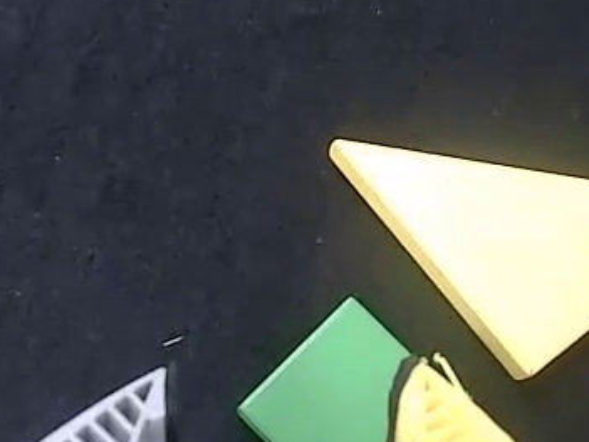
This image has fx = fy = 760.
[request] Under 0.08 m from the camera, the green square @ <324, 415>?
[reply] no
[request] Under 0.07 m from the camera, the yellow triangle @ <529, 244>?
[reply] no
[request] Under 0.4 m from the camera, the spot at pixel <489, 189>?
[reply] yes
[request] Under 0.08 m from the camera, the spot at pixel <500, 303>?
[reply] no
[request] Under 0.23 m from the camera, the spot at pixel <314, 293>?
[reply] yes
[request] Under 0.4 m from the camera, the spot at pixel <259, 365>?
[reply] yes
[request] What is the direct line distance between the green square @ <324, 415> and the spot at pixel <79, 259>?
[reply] My estimate is 0.064 m.
